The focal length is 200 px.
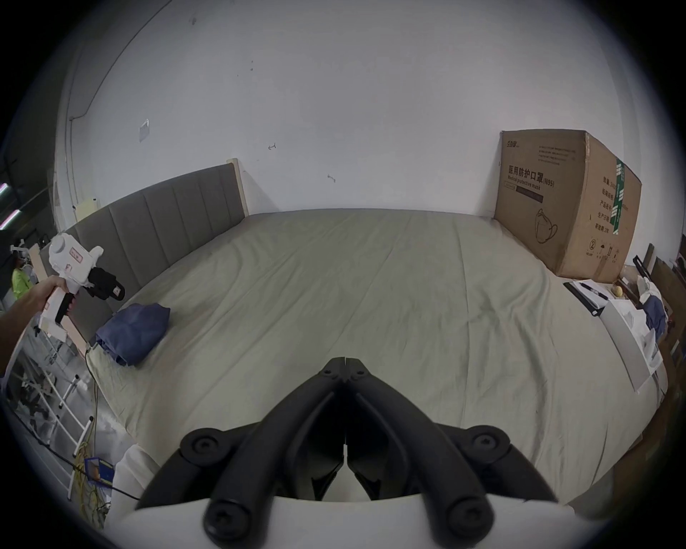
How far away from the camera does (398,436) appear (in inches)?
1.88

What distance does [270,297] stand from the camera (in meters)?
0.452

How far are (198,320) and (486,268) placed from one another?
76.5 cm

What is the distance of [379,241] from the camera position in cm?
67.1

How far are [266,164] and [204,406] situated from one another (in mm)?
1206

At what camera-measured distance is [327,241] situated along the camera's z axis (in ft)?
2.293

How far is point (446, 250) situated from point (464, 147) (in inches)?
26.30

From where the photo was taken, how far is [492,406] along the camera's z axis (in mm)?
198

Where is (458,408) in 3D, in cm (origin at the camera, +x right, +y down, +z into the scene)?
(15.8, 18.3, 21.0)

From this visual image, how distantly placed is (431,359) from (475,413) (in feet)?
0.369

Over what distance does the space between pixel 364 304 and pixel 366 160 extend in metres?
0.843

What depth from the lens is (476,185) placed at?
870mm

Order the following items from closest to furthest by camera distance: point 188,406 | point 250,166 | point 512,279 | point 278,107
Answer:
point 188,406, point 512,279, point 278,107, point 250,166

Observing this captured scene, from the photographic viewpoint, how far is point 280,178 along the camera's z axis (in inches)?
42.21

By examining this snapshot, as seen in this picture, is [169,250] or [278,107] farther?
[278,107]

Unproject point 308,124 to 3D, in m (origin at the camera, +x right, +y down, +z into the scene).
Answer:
(-0.180, -0.797, 0.880)

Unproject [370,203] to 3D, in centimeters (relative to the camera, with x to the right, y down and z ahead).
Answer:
(15.0, -38.8, 106.2)

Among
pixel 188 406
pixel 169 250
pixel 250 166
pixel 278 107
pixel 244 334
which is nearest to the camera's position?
pixel 188 406

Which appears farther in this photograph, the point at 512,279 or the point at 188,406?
the point at 512,279

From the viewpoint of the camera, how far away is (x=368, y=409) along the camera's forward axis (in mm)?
63

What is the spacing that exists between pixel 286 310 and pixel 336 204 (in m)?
0.840

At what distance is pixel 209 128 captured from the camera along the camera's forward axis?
928 mm

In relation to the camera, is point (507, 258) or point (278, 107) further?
point (278, 107)
